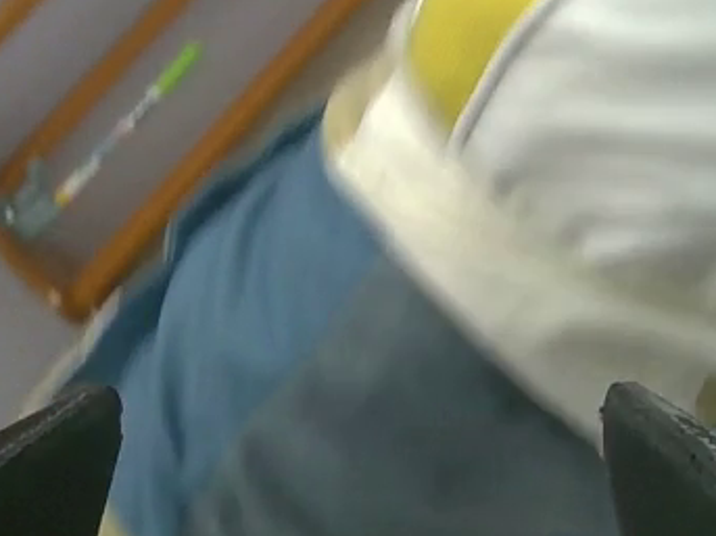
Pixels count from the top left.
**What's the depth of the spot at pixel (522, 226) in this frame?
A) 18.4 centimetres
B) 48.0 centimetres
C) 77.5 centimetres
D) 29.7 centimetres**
A)

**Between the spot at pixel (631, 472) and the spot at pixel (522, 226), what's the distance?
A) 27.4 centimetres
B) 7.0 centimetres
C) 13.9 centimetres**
B)

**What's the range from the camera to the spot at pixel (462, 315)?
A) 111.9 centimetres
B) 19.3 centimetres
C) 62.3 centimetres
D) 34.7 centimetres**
B)

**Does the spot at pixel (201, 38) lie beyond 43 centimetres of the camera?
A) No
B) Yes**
B)

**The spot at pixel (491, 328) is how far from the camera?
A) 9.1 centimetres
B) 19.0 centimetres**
B)

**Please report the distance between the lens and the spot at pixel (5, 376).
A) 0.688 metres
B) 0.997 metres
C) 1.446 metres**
A)

